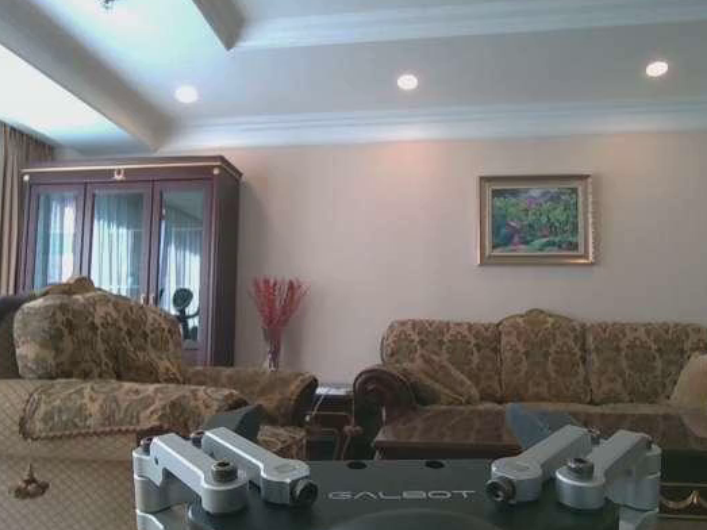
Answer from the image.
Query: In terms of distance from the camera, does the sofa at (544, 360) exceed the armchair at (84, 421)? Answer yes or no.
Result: yes
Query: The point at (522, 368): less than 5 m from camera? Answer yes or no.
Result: yes
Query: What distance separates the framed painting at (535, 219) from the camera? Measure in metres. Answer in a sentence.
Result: The distance from the camera to the framed painting at (535, 219) is 3.71 m.
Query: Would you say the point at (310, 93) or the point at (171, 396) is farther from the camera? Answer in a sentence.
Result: Given the point at (310, 93) and the point at (171, 396), the farther one from the lens is the point at (310, 93).
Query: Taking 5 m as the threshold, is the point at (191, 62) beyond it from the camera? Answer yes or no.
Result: no
